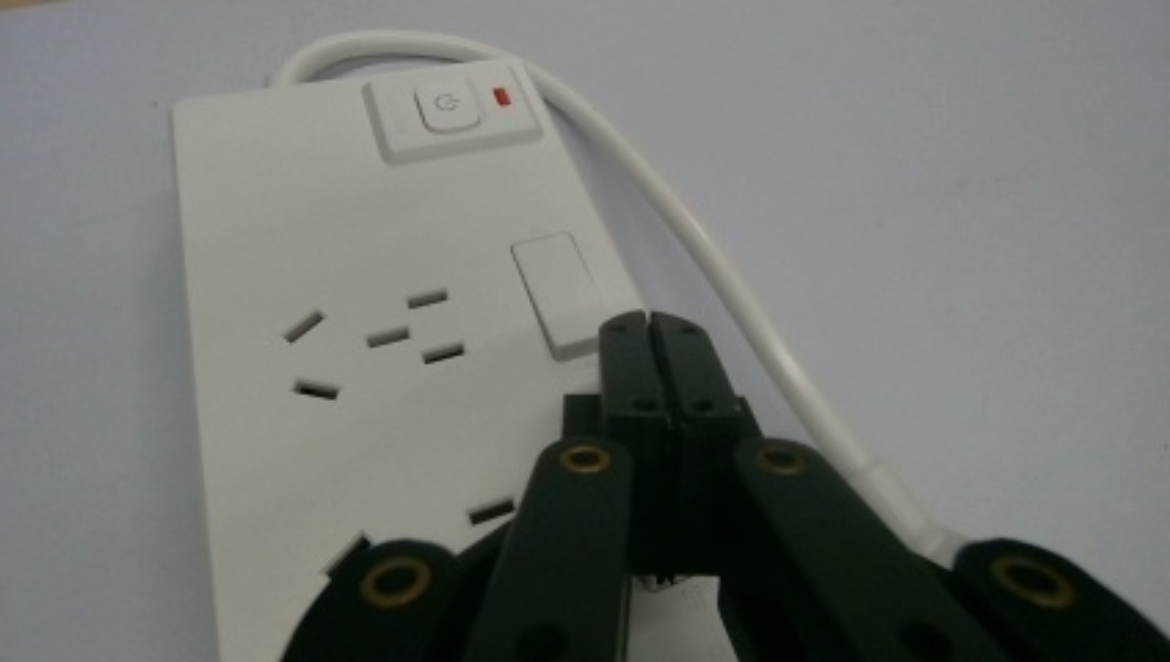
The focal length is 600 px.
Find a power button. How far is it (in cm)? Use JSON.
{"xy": [445, 97], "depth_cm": 14.5}
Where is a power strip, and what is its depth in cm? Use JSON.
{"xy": [407, 282], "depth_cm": 12.1}
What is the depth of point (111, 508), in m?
0.115
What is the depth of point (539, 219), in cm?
13.3
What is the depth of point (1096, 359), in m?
0.166
